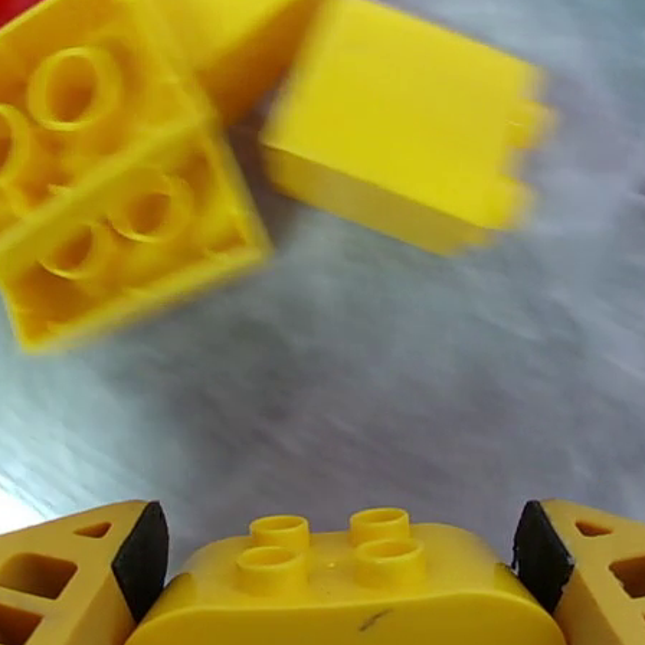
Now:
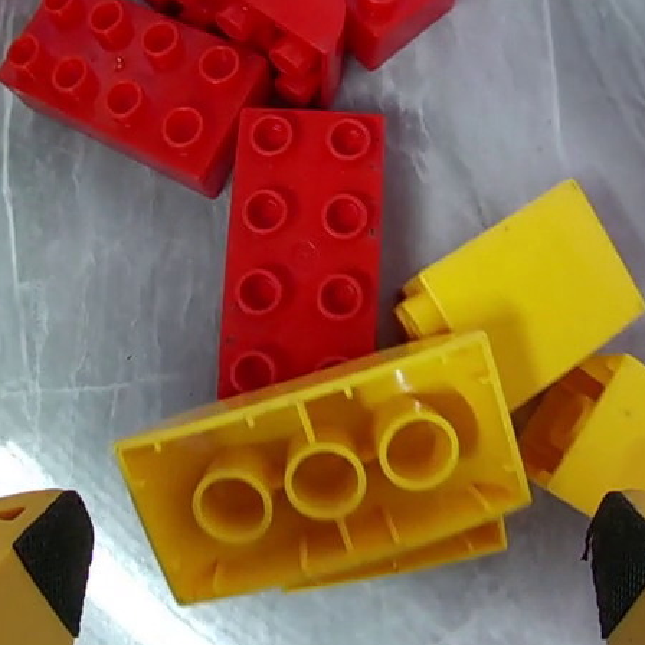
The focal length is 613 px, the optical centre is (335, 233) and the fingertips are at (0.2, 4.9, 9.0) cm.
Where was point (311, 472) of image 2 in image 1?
out of view
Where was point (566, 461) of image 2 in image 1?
[294, 112]
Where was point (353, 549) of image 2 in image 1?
[27, 216]
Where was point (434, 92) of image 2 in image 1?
out of view
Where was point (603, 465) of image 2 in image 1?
[344, 110]
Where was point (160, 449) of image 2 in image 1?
out of view
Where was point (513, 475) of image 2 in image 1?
[170, 88]
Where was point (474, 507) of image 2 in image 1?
[144, 137]
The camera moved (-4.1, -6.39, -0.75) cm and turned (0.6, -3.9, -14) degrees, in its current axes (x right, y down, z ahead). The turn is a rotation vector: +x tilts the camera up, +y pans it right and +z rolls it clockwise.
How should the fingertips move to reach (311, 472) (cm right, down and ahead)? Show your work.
Same point in image 1: out of view, so can't triangulate
Depth ≈ 9.5 cm
Right of the camera ≈ -0.4 cm
Down from the camera ≈ 3.9 cm
Offset = (right, down, depth) - fingertips = (-0.4, 3.9, 9.5) - (0.2, 4.9, 9.0) = (-0.6, -1.0, 0.5) cm
Between the fingers? maybe
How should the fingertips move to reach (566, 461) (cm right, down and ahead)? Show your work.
Same point in image 1: (294, 112)
Lens distortion: too large to triangulate
Depth ≈ 10.6 cm
Right of the camera ≈ 4.5 cm
Down from the camera ≈ 4.4 cm
Offset = (right, down, depth) - fingertips = (4.5, 4.4, 10.6) - (0.2, 4.9, 9.0) = (4.3, -0.5, 1.6) cm
Between the fingers? no
